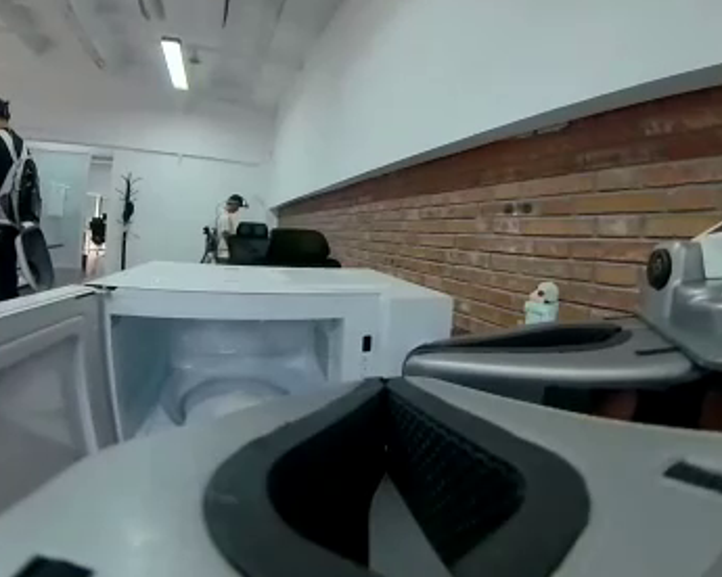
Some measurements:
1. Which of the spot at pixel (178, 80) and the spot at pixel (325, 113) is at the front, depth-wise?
The spot at pixel (325, 113).
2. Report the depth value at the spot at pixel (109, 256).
Approx. 12.6 ft.
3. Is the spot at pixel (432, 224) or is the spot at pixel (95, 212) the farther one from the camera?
The spot at pixel (95, 212).
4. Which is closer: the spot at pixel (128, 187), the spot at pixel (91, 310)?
The spot at pixel (91, 310).
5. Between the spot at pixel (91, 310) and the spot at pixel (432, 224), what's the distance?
Approx. 4.0 ft.
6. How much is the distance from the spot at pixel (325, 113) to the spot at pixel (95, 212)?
Approx. 12.4 ft.
